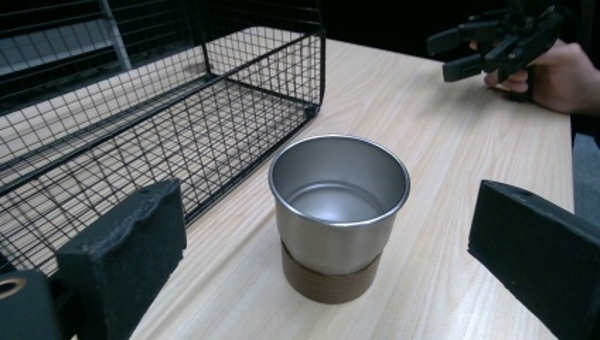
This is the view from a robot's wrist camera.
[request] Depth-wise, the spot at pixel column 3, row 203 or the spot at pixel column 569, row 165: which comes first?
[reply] the spot at pixel column 3, row 203
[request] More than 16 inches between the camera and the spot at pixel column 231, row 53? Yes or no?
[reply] yes
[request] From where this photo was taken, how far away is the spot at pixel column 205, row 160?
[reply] It's about 12.5 inches away.
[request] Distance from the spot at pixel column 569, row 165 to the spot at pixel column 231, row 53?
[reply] About 20.7 inches apart.
